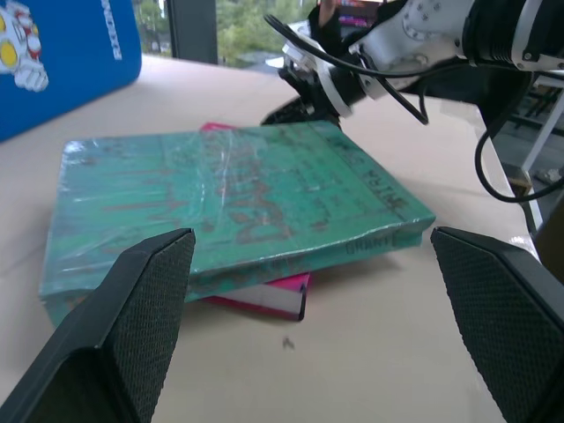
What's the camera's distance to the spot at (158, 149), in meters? Looks like 0.276 m.
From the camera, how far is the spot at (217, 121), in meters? Looks like 0.460 m.
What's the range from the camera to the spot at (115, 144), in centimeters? It's 27.7 cm away.
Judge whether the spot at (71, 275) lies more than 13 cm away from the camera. yes
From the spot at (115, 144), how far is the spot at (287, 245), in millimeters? It's about 176 mm.
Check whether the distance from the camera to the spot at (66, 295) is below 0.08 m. no
